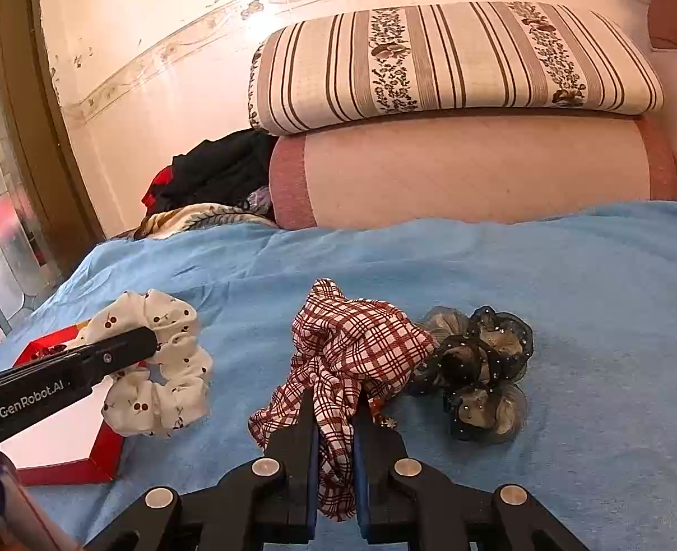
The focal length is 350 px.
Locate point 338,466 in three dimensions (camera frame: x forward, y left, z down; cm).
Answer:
(9.0, 0.0, 5.6)

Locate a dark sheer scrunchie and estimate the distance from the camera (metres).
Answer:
(476, 365), 0.184 metres

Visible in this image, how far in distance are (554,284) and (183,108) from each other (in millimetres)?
1028

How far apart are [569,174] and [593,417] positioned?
0.429 metres

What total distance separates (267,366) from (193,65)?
931 mm

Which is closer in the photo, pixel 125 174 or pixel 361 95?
pixel 361 95

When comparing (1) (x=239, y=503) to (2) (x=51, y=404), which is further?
(2) (x=51, y=404)

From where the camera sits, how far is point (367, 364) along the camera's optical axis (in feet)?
0.359

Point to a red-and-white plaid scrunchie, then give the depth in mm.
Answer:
(351,348), 114 mm

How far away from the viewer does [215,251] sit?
574mm

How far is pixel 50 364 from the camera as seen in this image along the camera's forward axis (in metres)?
0.093

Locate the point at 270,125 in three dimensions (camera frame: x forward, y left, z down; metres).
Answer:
(0.561, 0.117, -0.266)

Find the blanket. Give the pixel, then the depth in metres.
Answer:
[587,427], 0.169 metres

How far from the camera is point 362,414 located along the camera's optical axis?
97mm

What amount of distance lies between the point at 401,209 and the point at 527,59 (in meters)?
0.339

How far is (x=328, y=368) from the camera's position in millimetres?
114

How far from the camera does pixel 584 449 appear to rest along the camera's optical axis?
0.512 feet

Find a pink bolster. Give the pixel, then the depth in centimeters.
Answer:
(476, 169), 50.0 centimeters

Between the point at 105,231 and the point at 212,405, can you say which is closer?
the point at 212,405

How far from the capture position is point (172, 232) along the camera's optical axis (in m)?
0.706

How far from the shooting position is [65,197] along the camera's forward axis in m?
0.936
